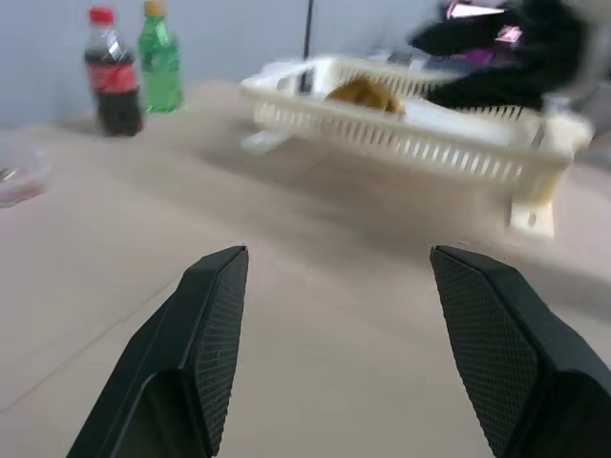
Relative to the camera, is the point at (x=121, y=138) farther off than the mustard sock at (x=363, y=93)? Answer: yes
Relative to the camera, is the point at (x=476, y=271) farther off than the point at (x=453, y=160)? Answer: no
Relative to the camera, is the point at (x=260, y=149) farther off than the point at (x=143, y=358)? Answer: yes
Relative to the camera, is the point at (x=76, y=371) farther off than the point at (x=367, y=246)? Answer: no
